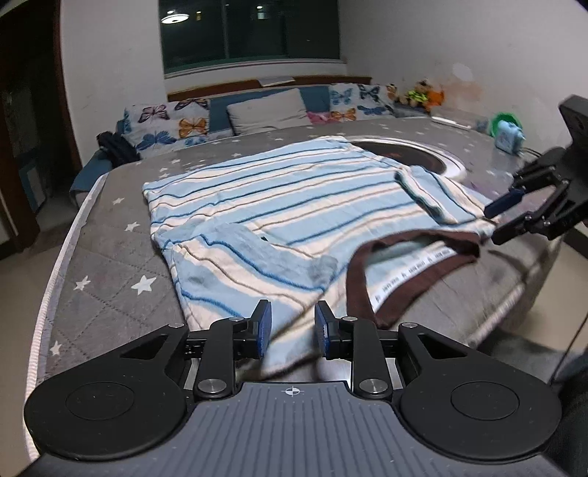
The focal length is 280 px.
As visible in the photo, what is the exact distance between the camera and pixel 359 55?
2.497 metres

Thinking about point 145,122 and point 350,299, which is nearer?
point 350,299

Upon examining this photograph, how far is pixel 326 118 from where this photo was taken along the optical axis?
206.7 centimetres

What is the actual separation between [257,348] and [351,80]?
3032mm

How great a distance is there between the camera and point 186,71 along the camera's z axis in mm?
2046

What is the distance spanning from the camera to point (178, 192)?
1.185 ft

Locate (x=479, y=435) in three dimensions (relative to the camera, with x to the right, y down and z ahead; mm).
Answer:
(39, 40, 36)

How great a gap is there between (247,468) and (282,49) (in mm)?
3263

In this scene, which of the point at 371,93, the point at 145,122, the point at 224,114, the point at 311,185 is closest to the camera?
the point at 311,185

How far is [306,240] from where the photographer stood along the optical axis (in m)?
0.256

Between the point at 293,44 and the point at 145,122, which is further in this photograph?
the point at 293,44

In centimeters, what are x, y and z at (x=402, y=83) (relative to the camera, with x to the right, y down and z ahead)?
(105.4, -152.9, 217.6)

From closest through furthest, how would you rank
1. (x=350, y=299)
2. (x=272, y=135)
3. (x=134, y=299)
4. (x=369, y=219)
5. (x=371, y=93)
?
(x=350, y=299), (x=134, y=299), (x=369, y=219), (x=272, y=135), (x=371, y=93)

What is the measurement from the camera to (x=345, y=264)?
21.2 cm

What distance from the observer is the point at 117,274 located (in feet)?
0.799

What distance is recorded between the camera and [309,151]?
50.6cm

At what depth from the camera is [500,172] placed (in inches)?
17.91

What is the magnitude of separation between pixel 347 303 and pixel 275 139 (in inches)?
21.74

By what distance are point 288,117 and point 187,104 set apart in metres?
0.752

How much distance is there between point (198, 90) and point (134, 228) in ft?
6.780

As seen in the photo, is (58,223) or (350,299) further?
(58,223)

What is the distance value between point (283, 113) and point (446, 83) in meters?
1.410

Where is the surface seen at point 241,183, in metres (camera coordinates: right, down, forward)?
(-0.074, -0.084, 0.383)
